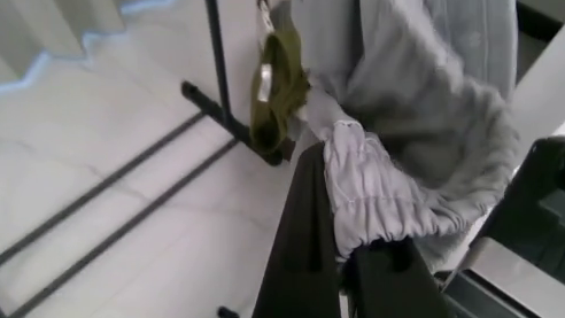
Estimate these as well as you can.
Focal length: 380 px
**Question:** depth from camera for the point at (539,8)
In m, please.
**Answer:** about 1.312 m

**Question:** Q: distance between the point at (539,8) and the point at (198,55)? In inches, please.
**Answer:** about 48.8 in

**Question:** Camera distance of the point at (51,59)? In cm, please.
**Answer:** about 123.4 cm

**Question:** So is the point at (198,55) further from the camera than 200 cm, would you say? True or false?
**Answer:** false

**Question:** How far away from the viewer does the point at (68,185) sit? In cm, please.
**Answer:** about 99.3 cm

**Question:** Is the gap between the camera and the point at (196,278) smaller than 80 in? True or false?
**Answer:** true

